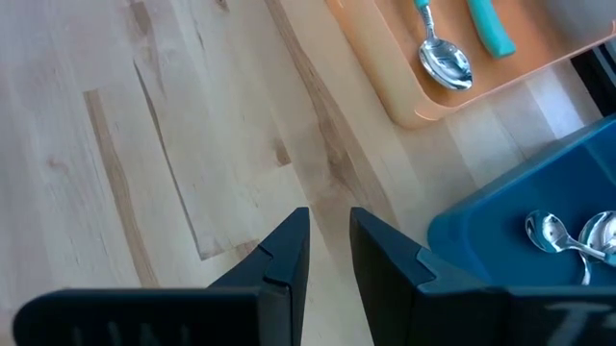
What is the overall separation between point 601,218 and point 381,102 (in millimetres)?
191

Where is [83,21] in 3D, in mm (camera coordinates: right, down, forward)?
(-184, -124, 254)

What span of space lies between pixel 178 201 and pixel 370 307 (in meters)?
0.185

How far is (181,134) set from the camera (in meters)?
0.242

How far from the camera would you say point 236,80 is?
25.5cm

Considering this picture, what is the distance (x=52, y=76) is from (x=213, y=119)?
0.426 feet

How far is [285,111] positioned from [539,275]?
0.774 ft

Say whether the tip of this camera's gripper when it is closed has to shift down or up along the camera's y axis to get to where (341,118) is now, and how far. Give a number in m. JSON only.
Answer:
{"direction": "up", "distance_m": 0.063}

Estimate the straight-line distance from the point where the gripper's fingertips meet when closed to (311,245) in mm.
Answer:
130

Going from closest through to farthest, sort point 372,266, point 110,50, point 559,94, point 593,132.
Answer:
point 372,266 → point 593,132 → point 110,50 → point 559,94

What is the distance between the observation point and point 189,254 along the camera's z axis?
226 mm

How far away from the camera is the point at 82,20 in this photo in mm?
254

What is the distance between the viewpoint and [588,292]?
37mm

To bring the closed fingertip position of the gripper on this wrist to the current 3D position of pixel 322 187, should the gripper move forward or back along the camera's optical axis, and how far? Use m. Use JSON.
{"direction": "forward", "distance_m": 0.134}

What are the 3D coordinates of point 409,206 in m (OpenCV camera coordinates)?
(0.080, 0.026, 0.246)

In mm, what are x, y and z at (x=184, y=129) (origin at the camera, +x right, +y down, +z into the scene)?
(-96, -34, 243)

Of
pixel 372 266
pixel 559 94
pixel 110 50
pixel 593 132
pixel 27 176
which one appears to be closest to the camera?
pixel 372 266

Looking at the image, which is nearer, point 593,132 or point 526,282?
point 593,132

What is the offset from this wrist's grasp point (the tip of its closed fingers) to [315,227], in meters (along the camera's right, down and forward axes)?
(-0.005, 0.022, 0.128)

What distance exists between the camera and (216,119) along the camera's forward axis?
9.72 inches

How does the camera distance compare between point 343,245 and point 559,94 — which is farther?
point 559,94

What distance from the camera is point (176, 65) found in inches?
9.96

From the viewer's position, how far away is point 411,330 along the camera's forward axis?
6.3cm

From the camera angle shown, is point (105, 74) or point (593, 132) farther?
point (105, 74)

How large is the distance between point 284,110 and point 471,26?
0.614 feet

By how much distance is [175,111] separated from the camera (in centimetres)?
24.5

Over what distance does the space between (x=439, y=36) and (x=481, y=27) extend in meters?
0.036
